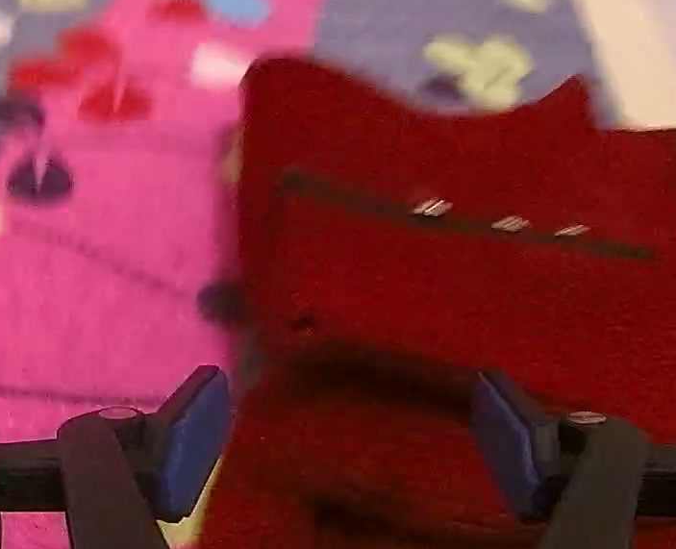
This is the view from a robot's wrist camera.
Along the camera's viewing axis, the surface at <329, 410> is 0.200m out.
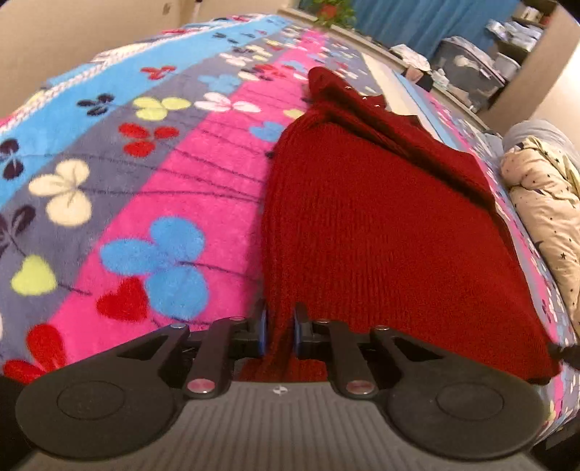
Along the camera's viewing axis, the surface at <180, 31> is 0.465m out.
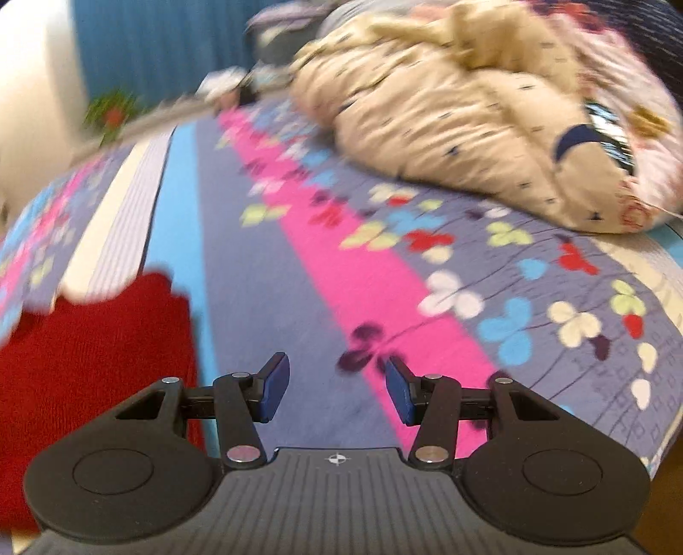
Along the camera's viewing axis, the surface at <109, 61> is 1.453m out.
